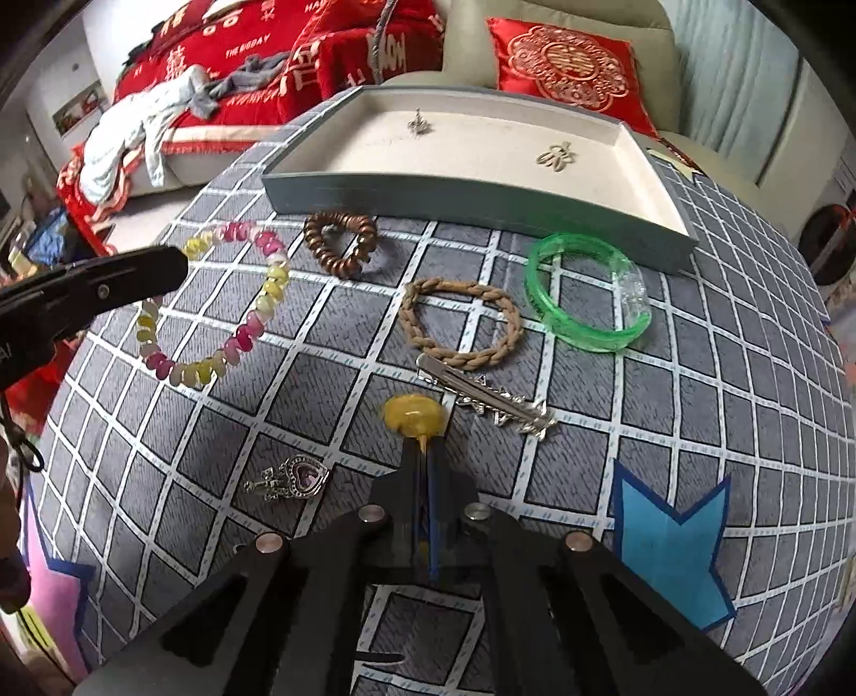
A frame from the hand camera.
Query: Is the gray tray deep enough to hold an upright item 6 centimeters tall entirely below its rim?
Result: no
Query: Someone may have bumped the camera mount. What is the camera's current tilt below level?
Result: roughly 60 deg
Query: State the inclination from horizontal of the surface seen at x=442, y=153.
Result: roughly 0 deg
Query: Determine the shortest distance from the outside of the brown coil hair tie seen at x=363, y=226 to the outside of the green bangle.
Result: roughly 8 centimeters
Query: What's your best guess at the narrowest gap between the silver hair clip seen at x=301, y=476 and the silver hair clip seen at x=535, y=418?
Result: roughly 6 centimeters
